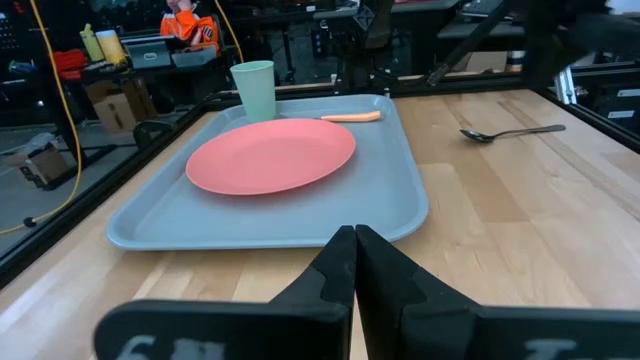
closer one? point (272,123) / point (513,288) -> point (513,288)
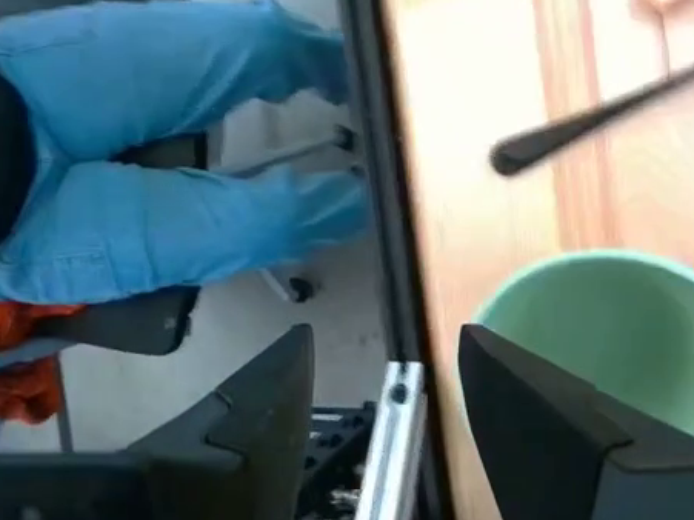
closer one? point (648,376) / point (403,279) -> point (648,376)
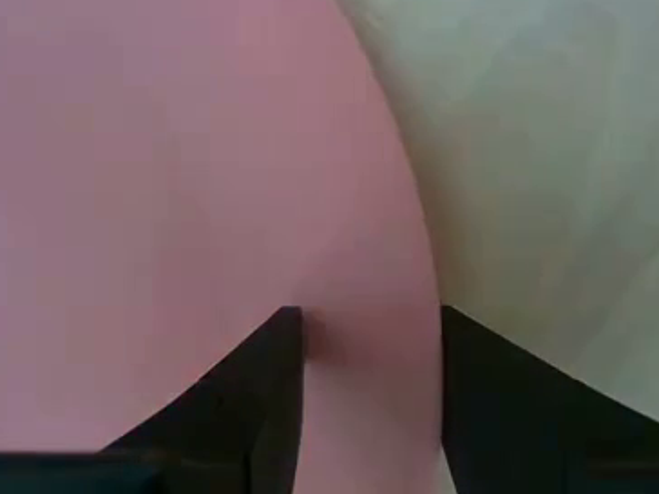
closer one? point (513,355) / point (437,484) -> point (513,355)
